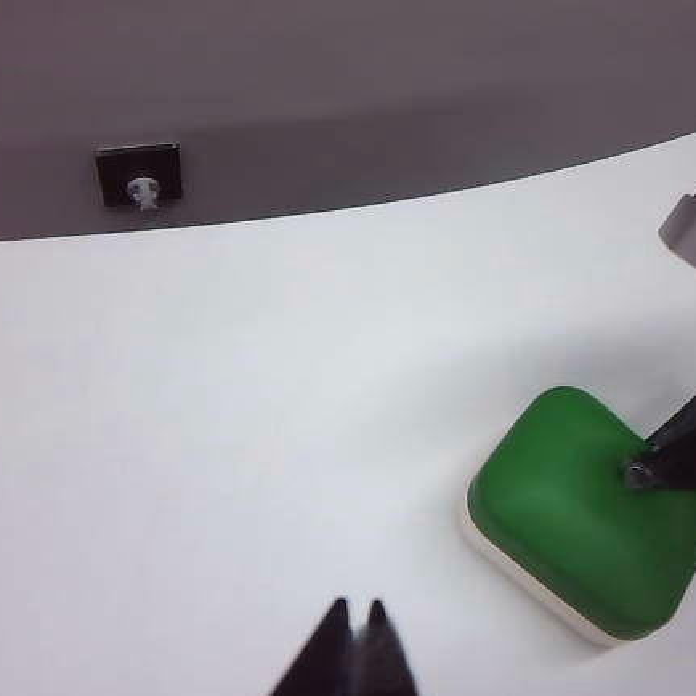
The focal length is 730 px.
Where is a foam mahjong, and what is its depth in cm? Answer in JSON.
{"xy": [589, 512], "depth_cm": 32.0}
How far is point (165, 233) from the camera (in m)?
0.423
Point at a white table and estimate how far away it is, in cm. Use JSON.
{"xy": [140, 430], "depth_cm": 35.6}
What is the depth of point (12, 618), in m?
0.301
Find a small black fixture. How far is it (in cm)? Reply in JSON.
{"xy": [140, 175], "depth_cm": 83.1}
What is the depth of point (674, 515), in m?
0.328
